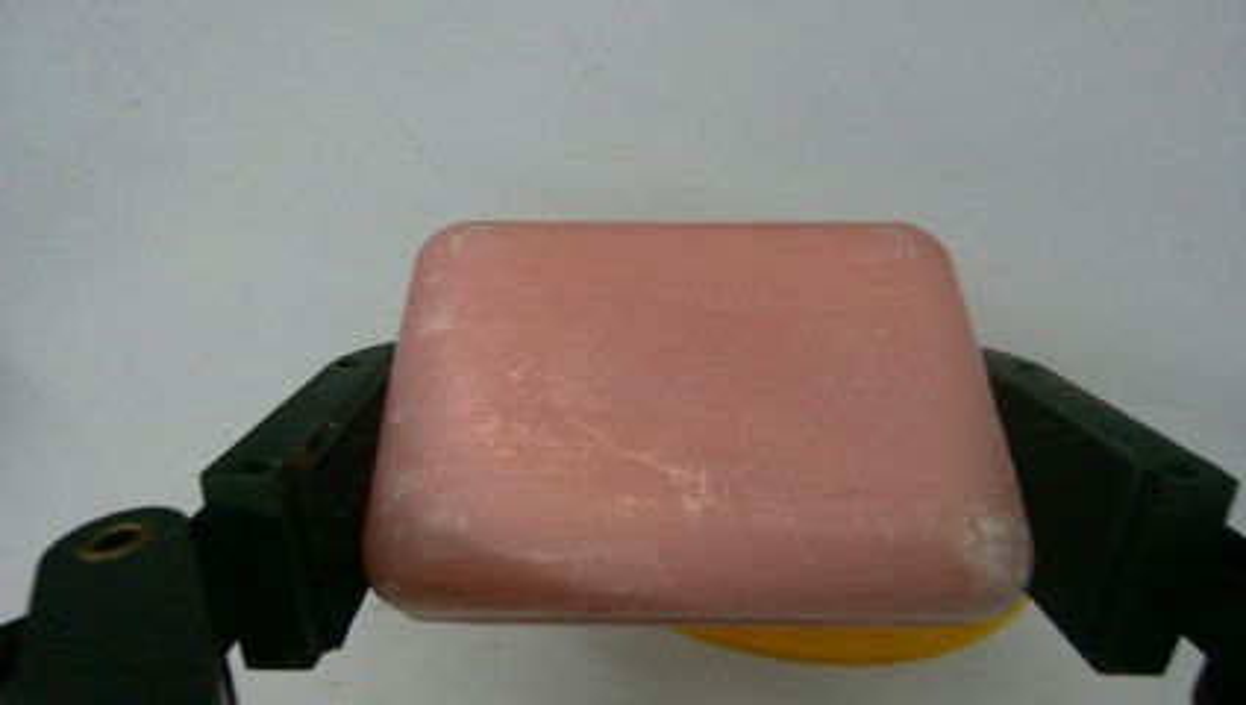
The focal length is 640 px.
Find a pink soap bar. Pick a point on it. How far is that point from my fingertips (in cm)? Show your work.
Where the fingertips would meet: pixel (672, 389), depth ≈ 11.2 cm
Pink soap bar: pixel (694, 433), depth ≈ 7.2 cm
Ahead = object depth - fingertip depth = 7.2 - 11.2 = -4.0 cm
Right of the fingertips ≈ -0.1 cm
Down from the fingertips ≈ 0.3 cm
Distance = sqrt(ahead^2 + right^2 + down^2) = sqrt((-4.0)^2 + (-0.1)^2 + 0.3^2) = 4.0 cm
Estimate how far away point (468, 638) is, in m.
0.18
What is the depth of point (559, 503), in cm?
6.9
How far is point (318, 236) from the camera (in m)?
0.24
